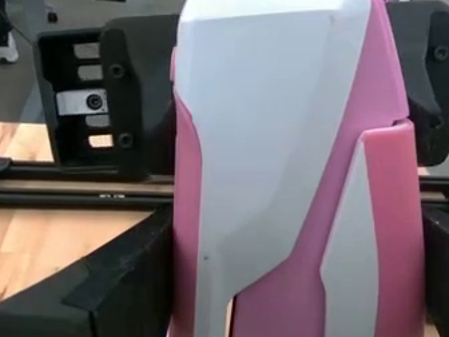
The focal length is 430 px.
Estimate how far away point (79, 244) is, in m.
0.55
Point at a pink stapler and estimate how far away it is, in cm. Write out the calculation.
Pixel: (300, 222)
Opposite edges: (175, 183), (417, 183)
Size in pixels = 417 - 175 = 242 px
Physical size ≈ 4.9 cm
Depth = focal length * physical size / size in pixels = 430 * 4.9 / 242 = 8.7 cm
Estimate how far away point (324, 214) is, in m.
0.09
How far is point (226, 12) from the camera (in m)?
0.08
